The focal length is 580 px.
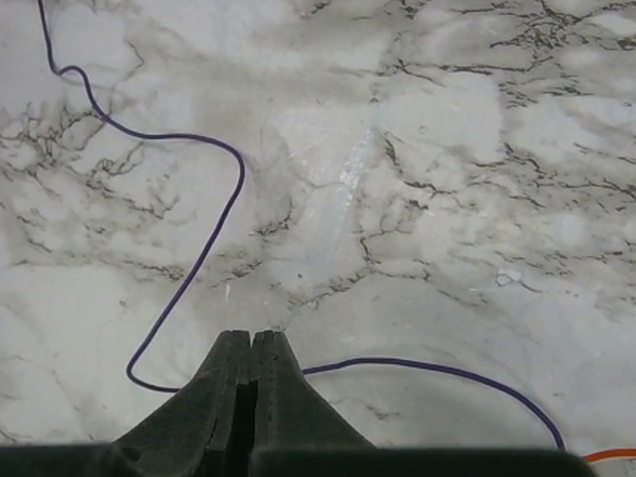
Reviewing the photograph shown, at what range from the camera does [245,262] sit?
8.78 inches

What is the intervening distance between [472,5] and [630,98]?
59mm

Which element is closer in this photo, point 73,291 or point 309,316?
point 309,316

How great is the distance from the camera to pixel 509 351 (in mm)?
184

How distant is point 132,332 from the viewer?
24.0cm

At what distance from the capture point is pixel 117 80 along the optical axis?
258mm

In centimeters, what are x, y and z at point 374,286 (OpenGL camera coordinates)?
(1.9, -1.7, -20.3)

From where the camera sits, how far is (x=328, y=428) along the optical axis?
8.2 centimetres

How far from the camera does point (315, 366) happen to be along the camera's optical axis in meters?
0.208

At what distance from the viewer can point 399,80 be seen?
0.681 ft

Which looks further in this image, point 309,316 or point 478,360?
point 309,316

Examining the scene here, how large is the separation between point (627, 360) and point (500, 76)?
0.096 m

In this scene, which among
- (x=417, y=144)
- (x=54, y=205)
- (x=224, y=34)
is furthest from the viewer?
(x=54, y=205)

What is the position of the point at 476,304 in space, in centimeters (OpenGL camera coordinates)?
(5.1, -2.1, -18.9)

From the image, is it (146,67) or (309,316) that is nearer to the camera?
(309,316)

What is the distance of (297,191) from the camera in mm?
218

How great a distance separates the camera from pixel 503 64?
0.639ft

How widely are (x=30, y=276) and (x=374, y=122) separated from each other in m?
0.176

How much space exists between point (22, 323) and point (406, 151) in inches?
7.65

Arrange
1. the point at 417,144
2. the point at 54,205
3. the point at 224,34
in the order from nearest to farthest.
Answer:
the point at 417,144, the point at 224,34, the point at 54,205

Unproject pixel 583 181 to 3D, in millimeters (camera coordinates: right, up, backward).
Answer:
(80, 17, -182)

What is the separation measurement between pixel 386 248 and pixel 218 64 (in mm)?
104

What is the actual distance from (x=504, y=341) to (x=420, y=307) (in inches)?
1.12
